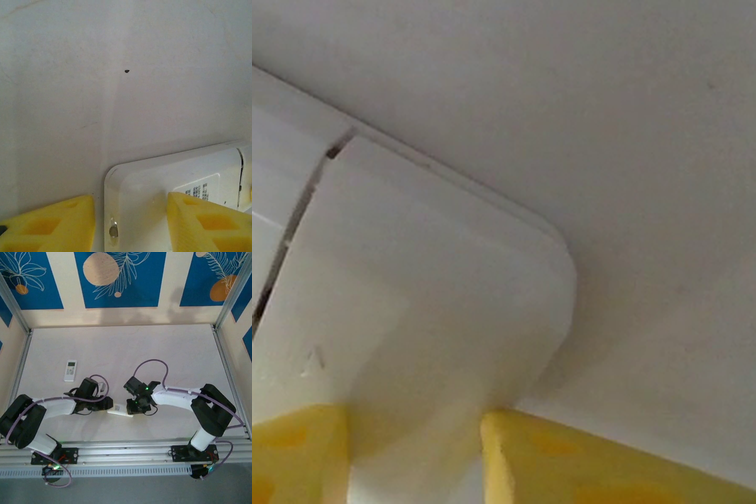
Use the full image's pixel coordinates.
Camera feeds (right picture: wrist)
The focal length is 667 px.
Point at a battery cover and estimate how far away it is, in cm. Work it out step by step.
Pixel: (415, 285)
Edge pixels: (279, 272), (516, 400)
Size in the image = sqrt((516 - 279)^2 + (400 - 272)^2) = 269 px
Physical size ≈ 3.5 cm
Depth = focal length * physical size / size in the image = 667 * 3.5 / 269 = 8.7 cm
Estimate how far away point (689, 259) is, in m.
0.09
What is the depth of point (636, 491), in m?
0.07
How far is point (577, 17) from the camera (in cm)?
8.0
